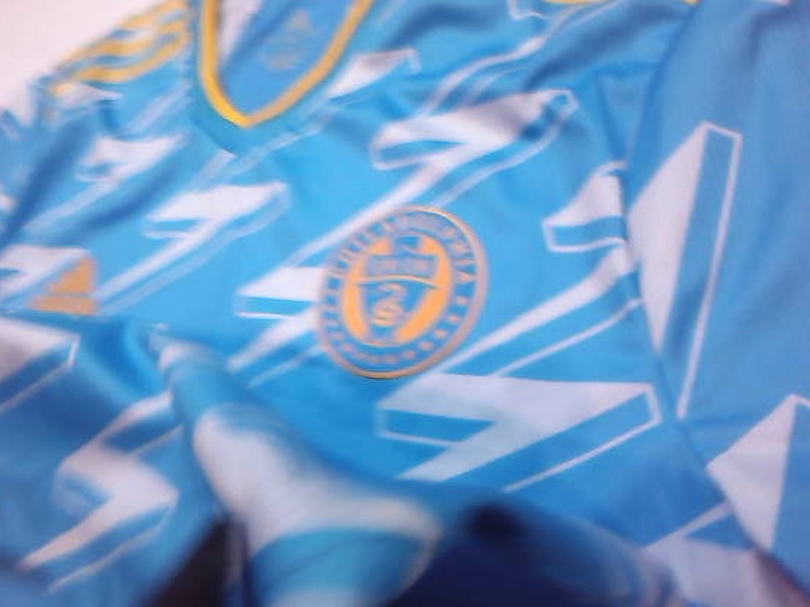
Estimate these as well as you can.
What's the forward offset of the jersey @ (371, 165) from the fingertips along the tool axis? roughly 22.8 centimeters
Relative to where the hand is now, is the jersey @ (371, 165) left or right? right
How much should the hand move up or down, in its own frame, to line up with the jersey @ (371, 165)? down: 3.4 centimeters
